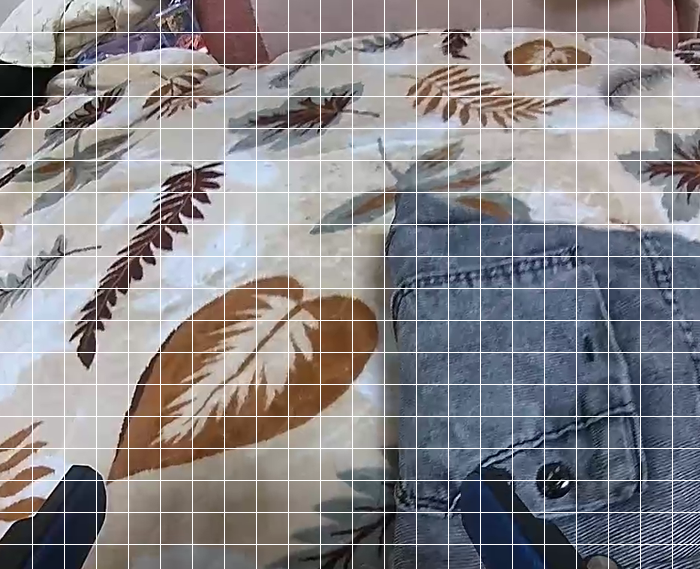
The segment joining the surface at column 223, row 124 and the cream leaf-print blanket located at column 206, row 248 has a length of 21.2 cm.
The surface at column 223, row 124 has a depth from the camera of 46.9 cm.
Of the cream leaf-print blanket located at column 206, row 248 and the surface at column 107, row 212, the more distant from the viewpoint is the surface at column 107, row 212.
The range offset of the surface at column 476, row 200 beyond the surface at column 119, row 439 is 11.1 cm.
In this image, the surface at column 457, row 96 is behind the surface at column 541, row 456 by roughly 28.4 cm.
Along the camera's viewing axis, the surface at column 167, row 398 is 23.1 cm out.
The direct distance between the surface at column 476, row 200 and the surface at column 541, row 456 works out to 21.0 cm.
